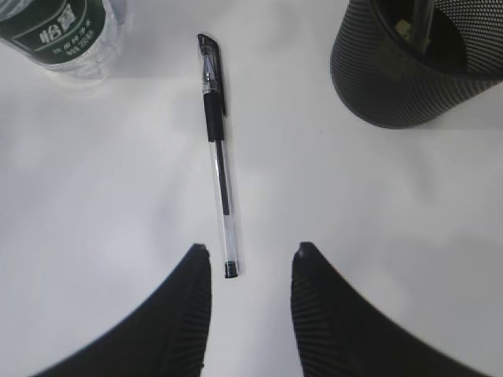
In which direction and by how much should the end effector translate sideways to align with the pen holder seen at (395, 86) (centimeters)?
Roughly 6.6 centimeters to the right for the pen holder seen at (395, 86).
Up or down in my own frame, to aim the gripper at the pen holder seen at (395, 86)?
In the tool frame, the vertical direction toward the pen holder seen at (395, 86) is up.
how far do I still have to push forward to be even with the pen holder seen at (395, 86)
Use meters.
Around 0.069 meters to go.
